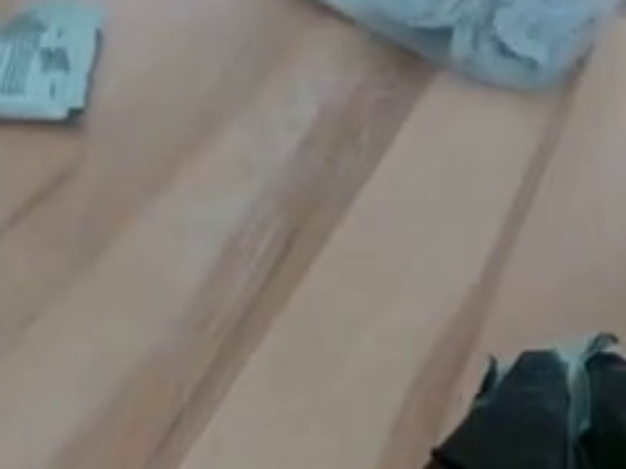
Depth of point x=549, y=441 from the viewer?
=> 7.5 centimeters
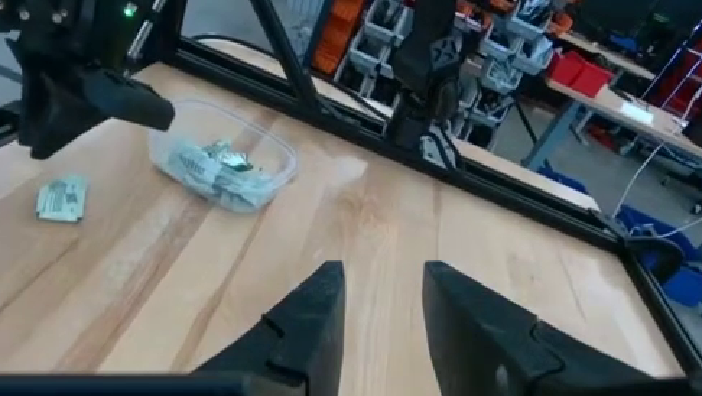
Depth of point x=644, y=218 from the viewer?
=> 285.4 centimeters
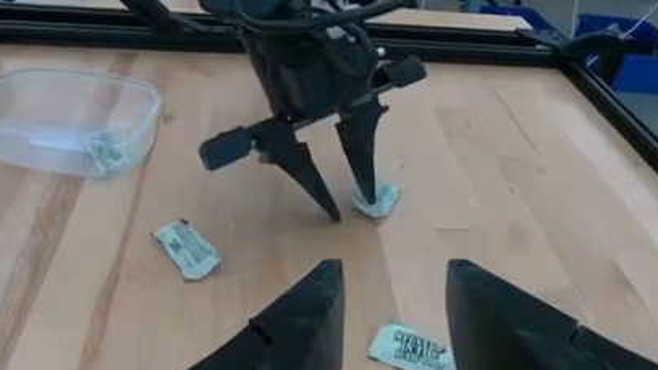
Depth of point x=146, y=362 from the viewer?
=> 30.5 centimeters
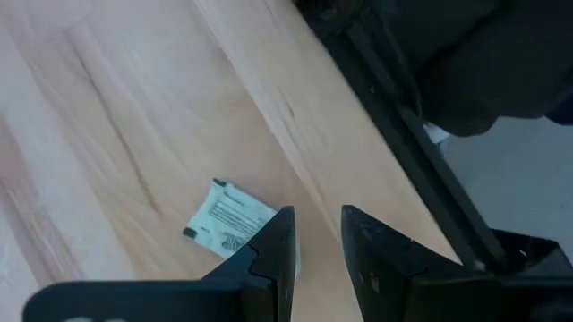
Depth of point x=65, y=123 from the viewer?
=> 14.9 centimeters
